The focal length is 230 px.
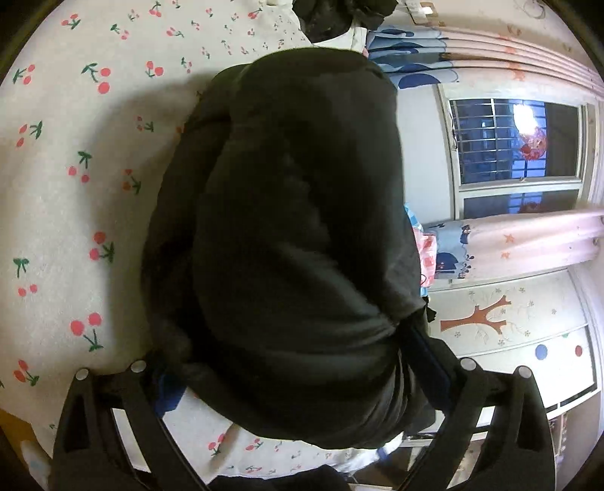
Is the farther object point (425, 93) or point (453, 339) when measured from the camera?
point (453, 339)

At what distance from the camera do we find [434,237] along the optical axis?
113.4 centimetres

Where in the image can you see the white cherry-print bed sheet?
[68, 196]

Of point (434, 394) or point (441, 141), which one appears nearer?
point (434, 394)

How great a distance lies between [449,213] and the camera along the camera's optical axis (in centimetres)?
128.0

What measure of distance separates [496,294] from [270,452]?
2.104 meters

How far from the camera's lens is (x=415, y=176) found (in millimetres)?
1177

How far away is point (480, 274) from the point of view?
1.383 metres

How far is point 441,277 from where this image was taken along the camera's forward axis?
1.533m

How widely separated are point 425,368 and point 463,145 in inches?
61.37

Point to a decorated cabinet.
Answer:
[509, 321]

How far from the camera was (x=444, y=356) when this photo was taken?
71mm

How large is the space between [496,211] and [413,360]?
1.742 m

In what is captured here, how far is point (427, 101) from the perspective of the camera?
33.75 inches

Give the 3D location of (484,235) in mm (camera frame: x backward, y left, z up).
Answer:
(-1171, -1188, 113)

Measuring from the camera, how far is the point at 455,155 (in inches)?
39.57

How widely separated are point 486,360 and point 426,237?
43.77 inches

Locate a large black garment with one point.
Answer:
(295, 234)

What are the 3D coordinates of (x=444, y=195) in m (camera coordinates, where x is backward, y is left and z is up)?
(-1.204, -0.870, 0.354)

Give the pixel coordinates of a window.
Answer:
[517,143]

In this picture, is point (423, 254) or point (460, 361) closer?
point (460, 361)
